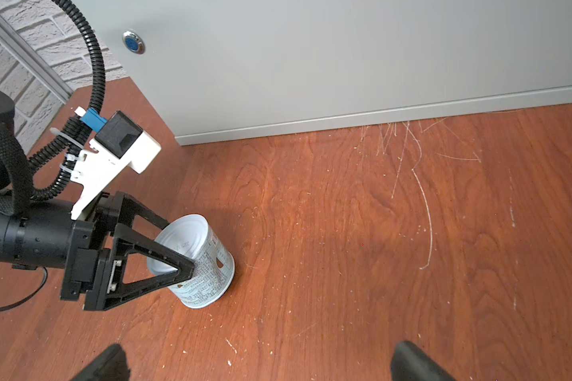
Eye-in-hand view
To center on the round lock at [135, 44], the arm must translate left.
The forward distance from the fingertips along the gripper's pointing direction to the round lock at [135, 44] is 322 mm.
